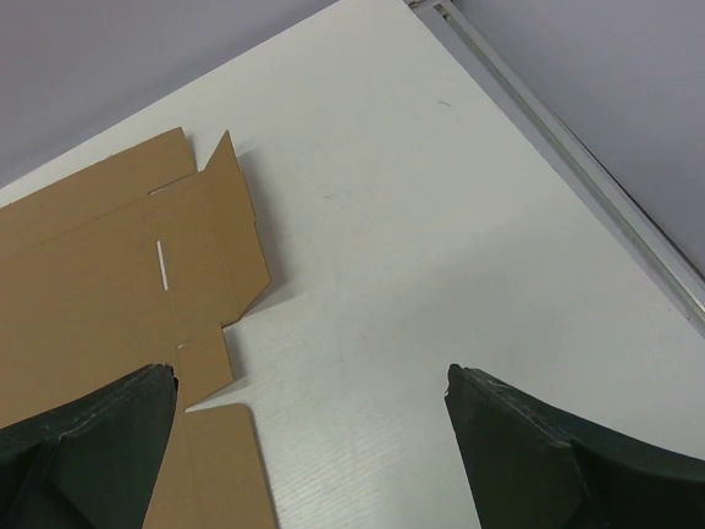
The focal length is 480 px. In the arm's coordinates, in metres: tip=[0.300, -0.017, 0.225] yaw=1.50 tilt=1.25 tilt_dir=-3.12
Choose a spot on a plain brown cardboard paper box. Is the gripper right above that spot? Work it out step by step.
Plain brown cardboard paper box: pixel (116, 271)
Spot straight below the gripper: (387, 421)
Gap right in the picture ≈ -0.260 m
Gap up in the picture ≈ 0.151 m
Picture right, in the arm's axes = (cos(yaw), sin(yaw)) = (cos(1.50), sin(1.50)) = (0.071, 0.997)
Picture up, in the arm's axes = (-sin(yaw), cos(yaw)) = (-0.997, 0.071)
Move = gap right * picture right + gap up * picture up = -0.260 * (0.071, 0.997) + 0.151 * (-0.997, 0.071) = (-0.169, -0.248) m
New position = tip + move = (0.300, -0.017) + (-0.169, -0.248) = (0.131, -0.265) m
Distance to move = sqrt((-0.169)^2 + (-0.248)^2) = 0.300 m
Lined up (within 0.02 m)? 0.300 >= 0.02, so no
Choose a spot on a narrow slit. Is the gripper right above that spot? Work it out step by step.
Narrow slit: pixel (160, 254)
Spot straight below the gripper: (387, 421)
Gap right in the picture ≈ -0.214 m
Gap up in the picture ≈ 0.165 m
Picture right, in the arm's axes = (cos(yaw), sin(yaw)) = (cos(1.50), sin(1.50)) = (0.071, 0.997)
Picture up, in the arm's axes = (-sin(yaw), cos(yaw)) = (-0.997, 0.071)
Move = gap right * picture right + gap up * picture up = -0.214 * (0.071, 0.997) + 0.165 * (-0.997, 0.071) = (-0.180, -0.202) m
New position = tip + move = (0.300, -0.017) + (-0.180, -0.202) = (0.120, -0.219) m
Distance to move = sqrt((-0.180)^2 + (-0.202)^2) = 0.271 m
Lined up (within 0.02 m)? 0.271 >= 0.02, so no
